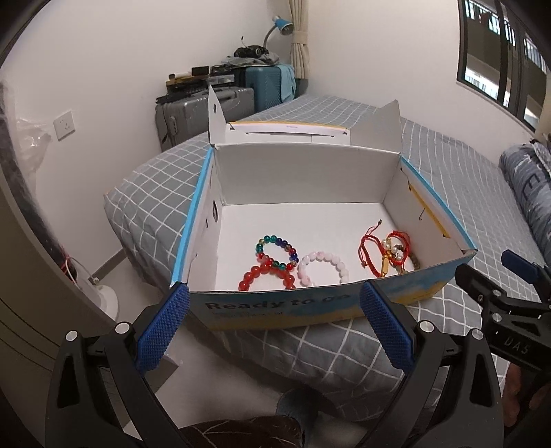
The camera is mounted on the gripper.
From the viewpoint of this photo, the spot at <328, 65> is 105.8 cm away.
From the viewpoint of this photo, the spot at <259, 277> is 28.2 cm away.
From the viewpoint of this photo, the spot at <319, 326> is 23.8 cm away.
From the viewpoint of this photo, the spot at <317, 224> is 35.6 cm away.
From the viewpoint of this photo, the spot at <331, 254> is 30.3 cm away.
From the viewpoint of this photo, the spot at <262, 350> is 26.7 cm away.
